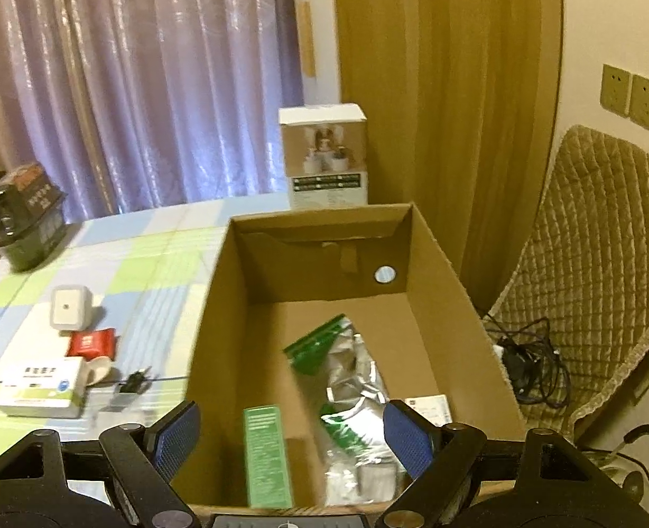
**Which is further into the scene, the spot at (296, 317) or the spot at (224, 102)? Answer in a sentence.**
Between the spot at (296, 317) and the spot at (224, 102), the greater distance from the camera belongs to the spot at (224, 102).

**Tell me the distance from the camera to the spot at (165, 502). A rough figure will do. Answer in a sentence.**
The spot at (165, 502) appears at a camera distance of 6 centimetres.

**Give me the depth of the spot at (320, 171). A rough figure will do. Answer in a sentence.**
Along the camera's viewing axis, the spot at (320, 171) is 62 centimetres out.

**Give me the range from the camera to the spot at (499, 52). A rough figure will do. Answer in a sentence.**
The picture puts the spot at (499, 52) at a depth of 67 centimetres.

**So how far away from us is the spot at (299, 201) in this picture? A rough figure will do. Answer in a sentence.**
Along the camera's viewing axis, the spot at (299, 201) is 64 centimetres out.

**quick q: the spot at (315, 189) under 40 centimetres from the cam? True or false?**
False

